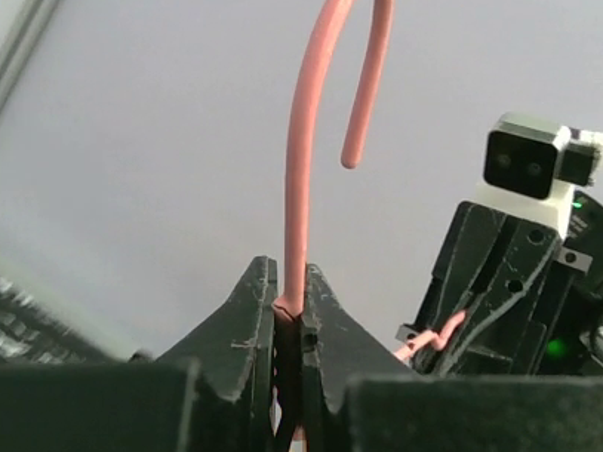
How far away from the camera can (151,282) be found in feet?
2.822

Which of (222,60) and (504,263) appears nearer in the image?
(504,263)

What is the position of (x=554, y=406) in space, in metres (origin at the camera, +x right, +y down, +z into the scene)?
(0.015, 0.011, 0.034)

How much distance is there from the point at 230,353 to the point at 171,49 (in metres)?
0.753

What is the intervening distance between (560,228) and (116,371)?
0.323 meters

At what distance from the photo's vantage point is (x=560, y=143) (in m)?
0.312

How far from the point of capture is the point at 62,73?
0.792 m

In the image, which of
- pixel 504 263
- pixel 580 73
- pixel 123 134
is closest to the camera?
pixel 504 263

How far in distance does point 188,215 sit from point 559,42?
548mm

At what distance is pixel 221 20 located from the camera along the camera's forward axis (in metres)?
0.760

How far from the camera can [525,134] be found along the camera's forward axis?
315 mm

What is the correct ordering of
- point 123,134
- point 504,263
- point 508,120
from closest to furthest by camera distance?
point 504,263 < point 508,120 < point 123,134

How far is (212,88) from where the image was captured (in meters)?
0.783

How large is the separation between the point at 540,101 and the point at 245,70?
391mm

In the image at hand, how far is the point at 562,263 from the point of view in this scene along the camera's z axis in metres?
0.321

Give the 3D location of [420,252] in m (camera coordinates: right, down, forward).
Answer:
(0.166, 0.037, 0.814)

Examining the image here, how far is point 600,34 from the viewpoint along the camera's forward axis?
0.717 m

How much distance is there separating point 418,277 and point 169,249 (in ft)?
1.184

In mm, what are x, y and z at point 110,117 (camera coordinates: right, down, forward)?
(-268, -152, 803)

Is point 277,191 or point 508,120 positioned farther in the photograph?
point 277,191

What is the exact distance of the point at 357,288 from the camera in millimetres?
836

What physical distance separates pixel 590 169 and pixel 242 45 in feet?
1.806

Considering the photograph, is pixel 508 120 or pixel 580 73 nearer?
pixel 508 120
